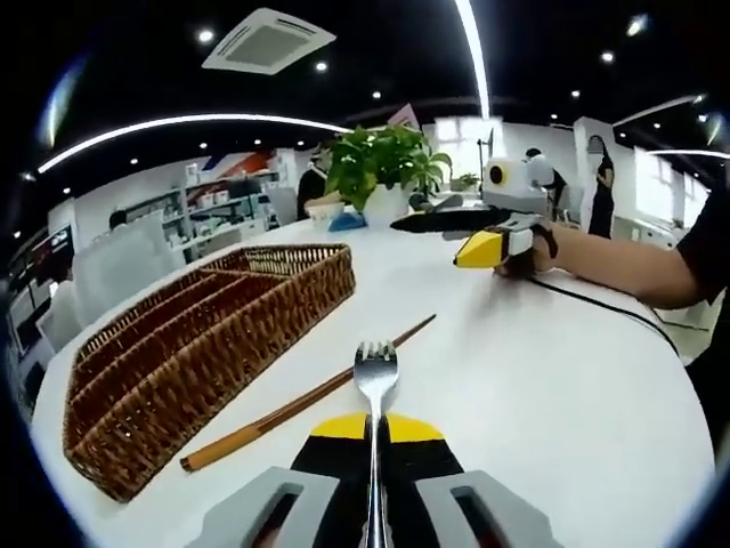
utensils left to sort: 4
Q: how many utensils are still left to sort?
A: 4 utensils
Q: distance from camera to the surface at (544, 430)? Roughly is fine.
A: Roughly 9 cm.
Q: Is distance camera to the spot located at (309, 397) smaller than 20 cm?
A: Yes.
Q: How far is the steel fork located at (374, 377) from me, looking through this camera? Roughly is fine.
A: Roughly 13 cm.
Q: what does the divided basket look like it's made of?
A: it looks like woven wicker or something similar.
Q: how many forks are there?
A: just one
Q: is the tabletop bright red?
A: no, the tabletop is white.
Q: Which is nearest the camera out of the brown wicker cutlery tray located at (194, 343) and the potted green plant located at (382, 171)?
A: The brown wicker cutlery tray.
